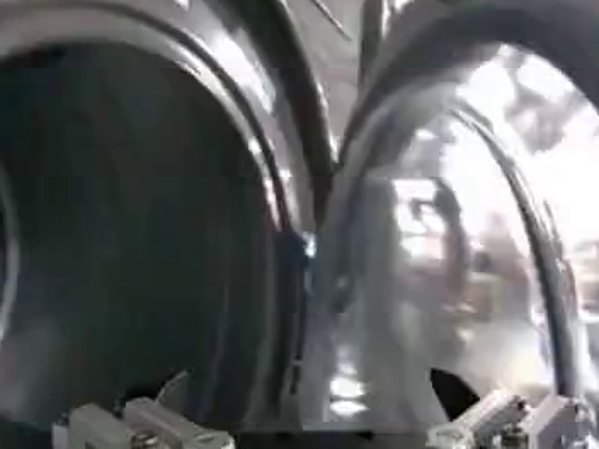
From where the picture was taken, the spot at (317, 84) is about 0.540 m away.
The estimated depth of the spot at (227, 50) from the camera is 0.451 m.
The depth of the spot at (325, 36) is 0.571 m.
